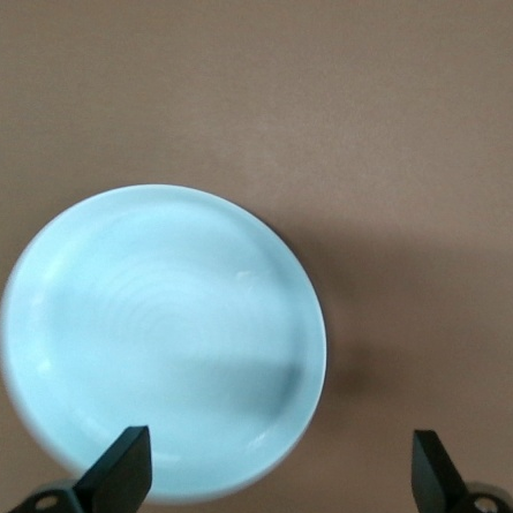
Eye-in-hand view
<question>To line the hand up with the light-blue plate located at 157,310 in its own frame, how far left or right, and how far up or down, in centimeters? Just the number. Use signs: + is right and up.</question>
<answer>(-8.2, 2.9)</answer>
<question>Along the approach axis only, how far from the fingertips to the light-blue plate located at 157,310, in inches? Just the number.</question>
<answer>4.1</answer>
